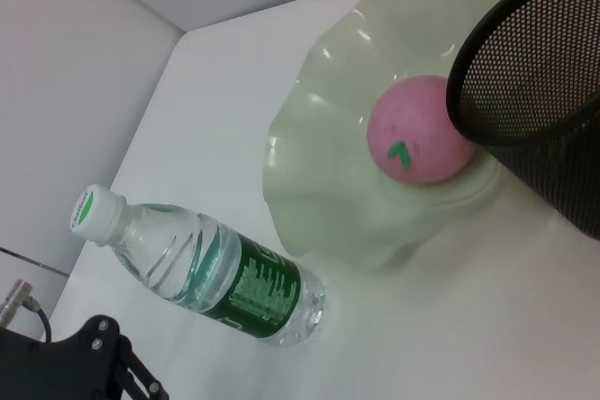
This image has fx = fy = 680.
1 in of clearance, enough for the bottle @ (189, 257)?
No.
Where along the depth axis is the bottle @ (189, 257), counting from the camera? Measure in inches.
16.1 in.
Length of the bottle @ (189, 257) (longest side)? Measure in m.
0.180 m.
